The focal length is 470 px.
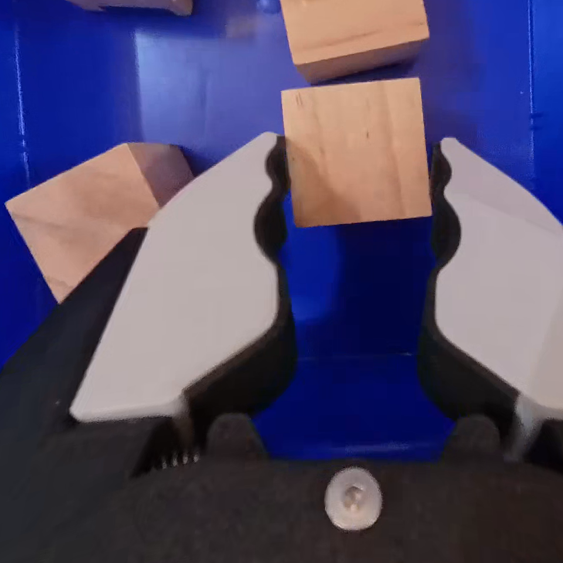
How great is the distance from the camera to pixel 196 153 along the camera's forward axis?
17.1 cm

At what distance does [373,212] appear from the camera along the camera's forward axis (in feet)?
0.422

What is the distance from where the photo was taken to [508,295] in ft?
0.249

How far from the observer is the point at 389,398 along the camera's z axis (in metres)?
0.158

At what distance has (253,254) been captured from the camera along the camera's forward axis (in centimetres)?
9.0

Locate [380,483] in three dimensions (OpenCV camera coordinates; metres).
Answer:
(0.012, 0.021, 0.056)

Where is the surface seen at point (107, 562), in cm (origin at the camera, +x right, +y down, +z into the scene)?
(-1.5, 2.5, 5.6)

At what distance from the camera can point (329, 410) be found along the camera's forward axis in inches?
6.18

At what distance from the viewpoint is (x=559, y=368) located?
0.217 ft

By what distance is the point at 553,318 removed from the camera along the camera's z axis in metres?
0.071

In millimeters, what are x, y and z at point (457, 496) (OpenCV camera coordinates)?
(19, 22, 54)

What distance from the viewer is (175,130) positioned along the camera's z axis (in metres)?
0.170
